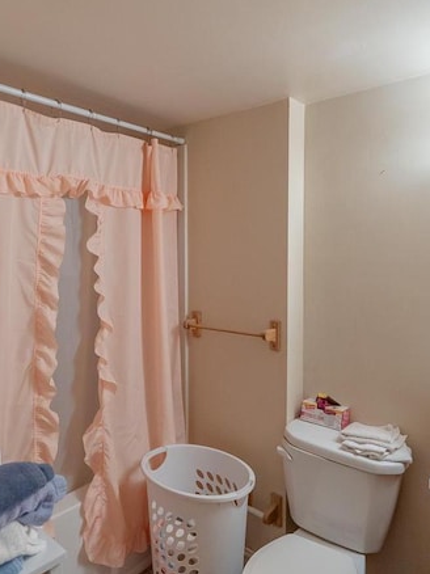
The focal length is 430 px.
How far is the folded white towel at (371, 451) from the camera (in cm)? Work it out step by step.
Opposite edges: (340, 449), (412, 455)
True span ≈ 26.4 cm
Span in pixels = √((412 − 340)² + (455 − 449)²) = 72 px
Distance from the camera = focal length × true span / span in pixels = 430 × 26.4 / 72 = 157.7 cm
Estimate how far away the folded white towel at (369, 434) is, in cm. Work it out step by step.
Opposite edges: (342, 429), (406, 441)
True span ≈ 25.0 cm
Span in pixels = √((406 − 342)² + (441 − 429)²) = 65 px
Distance from the camera = focal length × true span / span in pixels = 430 × 25.0 / 65 = 165.4 cm
